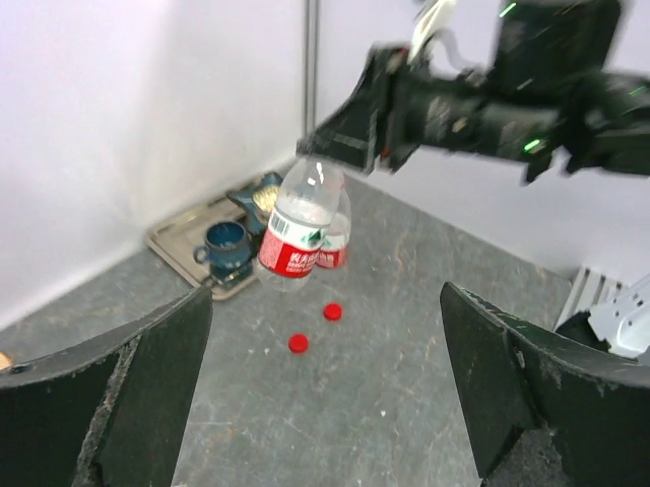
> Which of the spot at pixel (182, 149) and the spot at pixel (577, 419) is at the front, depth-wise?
The spot at pixel (577, 419)
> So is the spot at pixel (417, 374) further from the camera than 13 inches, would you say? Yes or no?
Yes
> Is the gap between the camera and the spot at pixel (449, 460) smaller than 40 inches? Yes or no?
Yes
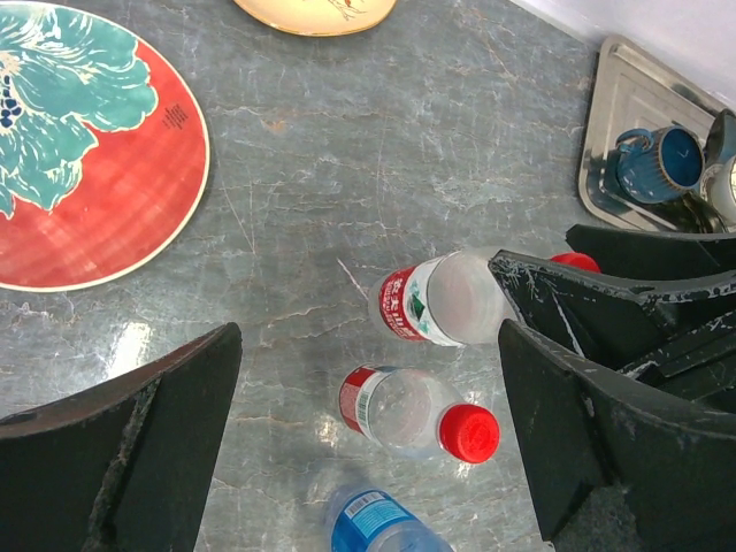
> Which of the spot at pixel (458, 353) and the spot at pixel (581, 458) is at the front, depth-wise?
The spot at pixel (581, 458)
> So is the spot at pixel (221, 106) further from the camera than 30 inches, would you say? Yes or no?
No
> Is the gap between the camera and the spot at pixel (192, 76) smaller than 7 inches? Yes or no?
No
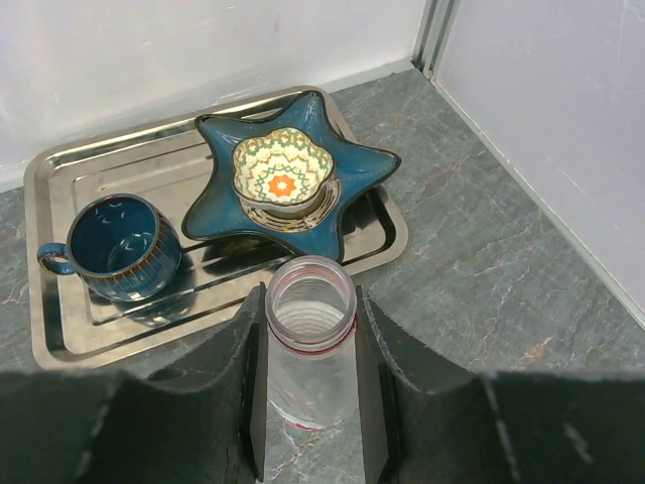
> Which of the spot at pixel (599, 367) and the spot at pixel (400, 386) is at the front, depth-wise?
The spot at pixel (400, 386)
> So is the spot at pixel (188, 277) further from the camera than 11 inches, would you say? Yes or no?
Yes
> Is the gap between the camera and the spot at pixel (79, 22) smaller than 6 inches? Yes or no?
No
